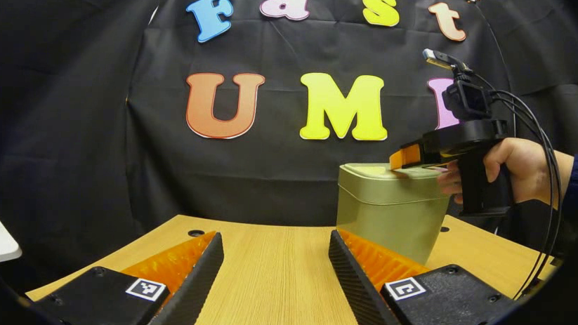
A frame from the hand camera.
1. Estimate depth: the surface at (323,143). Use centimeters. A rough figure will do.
Maybe 80 cm.
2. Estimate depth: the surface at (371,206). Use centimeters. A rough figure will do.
Maybe 32 cm.
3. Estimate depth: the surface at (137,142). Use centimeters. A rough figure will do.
Maybe 70 cm.
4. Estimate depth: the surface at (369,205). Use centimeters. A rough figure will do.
Maybe 32 cm.
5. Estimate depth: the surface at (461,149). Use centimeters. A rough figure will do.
Maybe 20 cm.
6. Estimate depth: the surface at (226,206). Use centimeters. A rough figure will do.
Maybe 77 cm.
